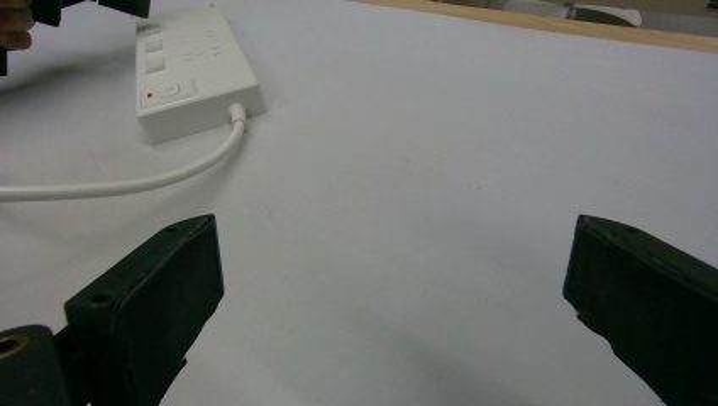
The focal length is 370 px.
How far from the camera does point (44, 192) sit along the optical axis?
19.6 centimetres

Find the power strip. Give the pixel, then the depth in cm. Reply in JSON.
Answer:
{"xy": [190, 71], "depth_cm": 28.4}

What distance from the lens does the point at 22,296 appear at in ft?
0.58

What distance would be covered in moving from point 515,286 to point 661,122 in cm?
17.1

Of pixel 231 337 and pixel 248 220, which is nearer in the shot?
pixel 231 337

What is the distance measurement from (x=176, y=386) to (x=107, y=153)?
0.626 feet

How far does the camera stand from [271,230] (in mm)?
196

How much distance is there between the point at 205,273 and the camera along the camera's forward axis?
86 millimetres

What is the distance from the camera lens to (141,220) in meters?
0.21

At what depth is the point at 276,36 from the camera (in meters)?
0.38

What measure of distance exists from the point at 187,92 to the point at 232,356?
0.633 feet

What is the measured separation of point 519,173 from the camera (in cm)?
21.3

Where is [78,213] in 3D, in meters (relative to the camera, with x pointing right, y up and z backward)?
(-0.166, -0.007, -0.217)

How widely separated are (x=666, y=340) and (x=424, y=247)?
0.12 meters

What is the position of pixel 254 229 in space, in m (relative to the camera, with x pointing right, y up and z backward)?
(-0.056, -0.014, -0.198)

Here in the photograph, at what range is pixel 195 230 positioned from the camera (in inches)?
3.27

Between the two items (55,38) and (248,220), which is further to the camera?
(55,38)

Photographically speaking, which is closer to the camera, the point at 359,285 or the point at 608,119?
the point at 359,285
